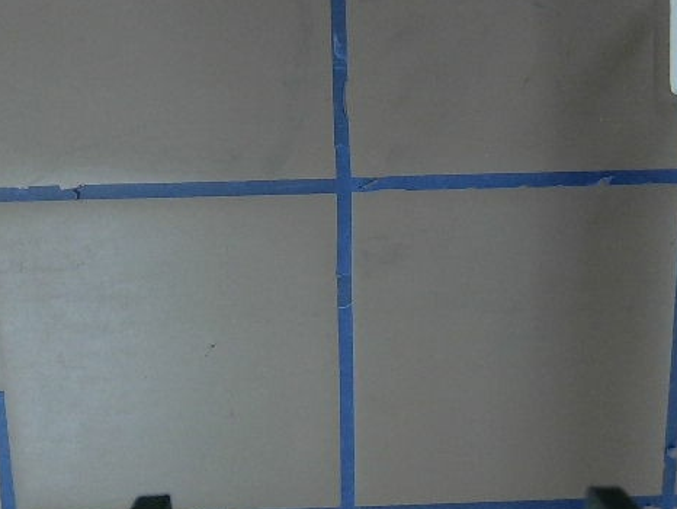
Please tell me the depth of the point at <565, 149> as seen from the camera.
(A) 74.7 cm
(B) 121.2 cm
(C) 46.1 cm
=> (C) 46.1 cm
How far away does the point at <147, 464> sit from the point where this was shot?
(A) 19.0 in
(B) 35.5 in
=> (A) 19.0 in
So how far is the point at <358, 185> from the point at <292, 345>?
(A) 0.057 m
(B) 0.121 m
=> (B) 0.121 m
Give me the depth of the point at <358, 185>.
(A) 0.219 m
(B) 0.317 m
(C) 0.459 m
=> (C) 0.459 m
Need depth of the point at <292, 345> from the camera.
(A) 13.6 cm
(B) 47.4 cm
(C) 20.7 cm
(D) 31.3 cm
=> (B) 47.4 cm
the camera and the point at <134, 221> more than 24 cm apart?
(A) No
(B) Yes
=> (B) Yes
